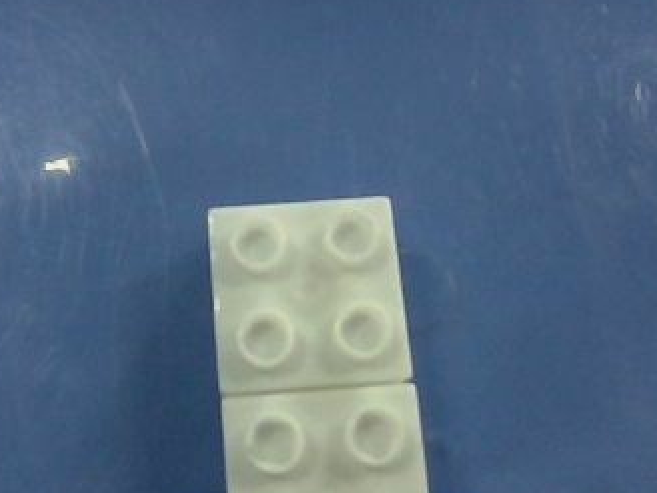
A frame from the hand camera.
<question>Is the spot at x=556, y=186 less than 40 cm out from the lens? Return a boolean.</question>
<answer>True</answer>
<question>Estimate the distance between the camera and the spot at x=510, y=194. Answer in cm. Just the number.</question>
<answer>18.7</answer>
<question>Depth estimate for the spot at x=280, y=72, please. Answer in cm. Just the number.</question>
<answer>18.9</answer>
<question>Please tell me the depth of the spot at x=506, y=210 as seen from the camera. Answer in cm. Just the number.</question>
<answer>18.6</answer>
